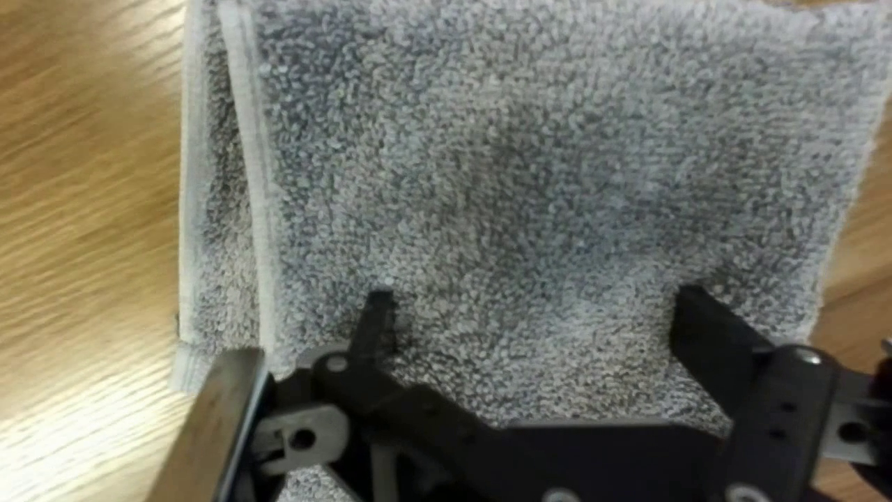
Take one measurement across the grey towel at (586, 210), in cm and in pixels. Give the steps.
Real size ≈ 20.2 cm
Edges: (183, 199), (843, 218)
Size in pixels = sqrt((843 - 183)^2 + (218 - 199)^2) = 660 px
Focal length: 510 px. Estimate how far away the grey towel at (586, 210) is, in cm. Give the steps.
Depth = focal length * real size / size in pixels = 510 * 20.2 / 660 = 15.6 cm
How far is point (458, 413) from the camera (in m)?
0.089
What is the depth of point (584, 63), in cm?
14.1
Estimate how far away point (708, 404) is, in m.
0.172
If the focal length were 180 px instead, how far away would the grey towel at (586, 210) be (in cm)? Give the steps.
Depth = focal length * real size / size in pixels = 180 * 20.2 / 660 = 5.5 cm
